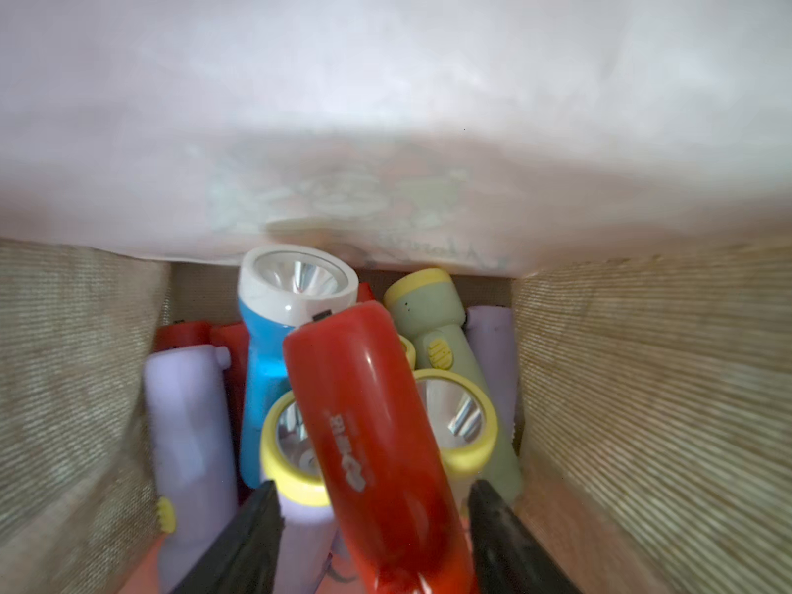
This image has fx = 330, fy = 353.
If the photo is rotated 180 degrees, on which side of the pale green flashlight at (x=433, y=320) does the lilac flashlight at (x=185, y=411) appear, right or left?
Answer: right
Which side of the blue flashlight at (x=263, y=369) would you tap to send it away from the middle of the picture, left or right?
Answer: right
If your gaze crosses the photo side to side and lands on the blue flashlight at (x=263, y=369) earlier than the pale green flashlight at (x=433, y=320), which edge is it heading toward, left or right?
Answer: right
